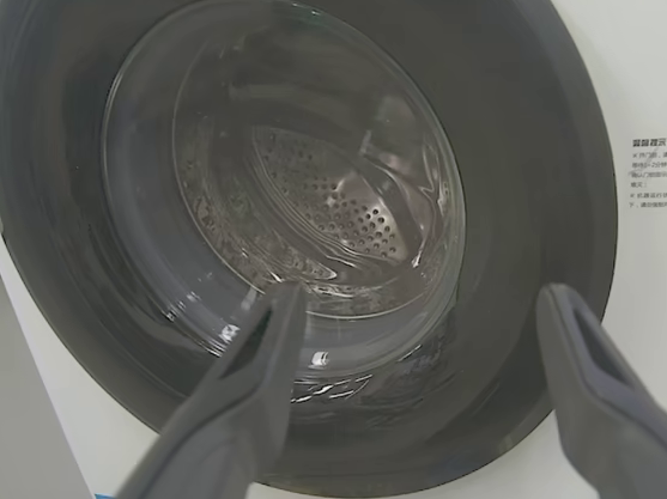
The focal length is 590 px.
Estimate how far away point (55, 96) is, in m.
0.416
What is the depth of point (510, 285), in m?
0.363
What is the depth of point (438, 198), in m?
0.398
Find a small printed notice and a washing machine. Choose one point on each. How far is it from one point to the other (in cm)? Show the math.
Small printed notice: at (652, 156), depth ≈ 35.0 cm
Washing machine: at (311, 4), depth ≈ 34.6 cm
Offset in the image plane ≈ 22.1 cm
Depth offset = 35.0 - 34.6 = 0.4 cm
Total distance = √(offset in the image plane² + depth offset²) = √(22.1² + 0.4²) = 22.1 cm
